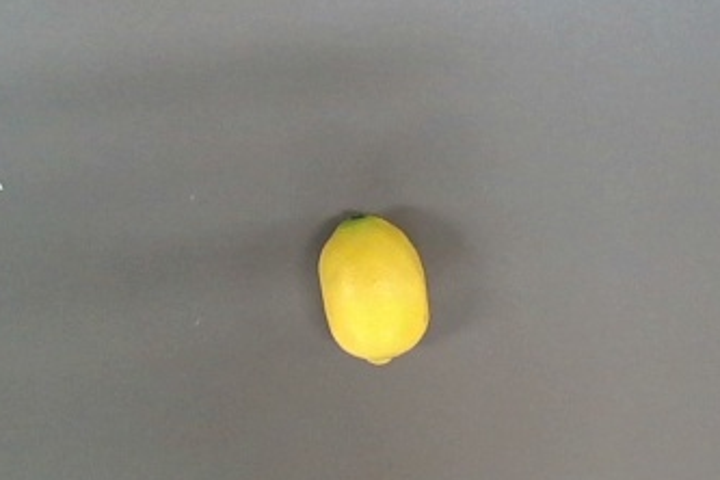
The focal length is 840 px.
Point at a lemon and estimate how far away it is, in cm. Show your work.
Pixel: (370, 273)
Edge pixels: (361, 214), (386, 361)
Span in the image = √((386 - 361)² + (361 - 214)²) = 149 px
Actual span ≈ 8.9 cm
Depth = focal length × actual span / span in the image = 840 × 8.9 / 149 = 50.2 cm
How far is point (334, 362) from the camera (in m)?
0.550
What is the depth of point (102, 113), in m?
0.503
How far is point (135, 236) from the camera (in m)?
0.525
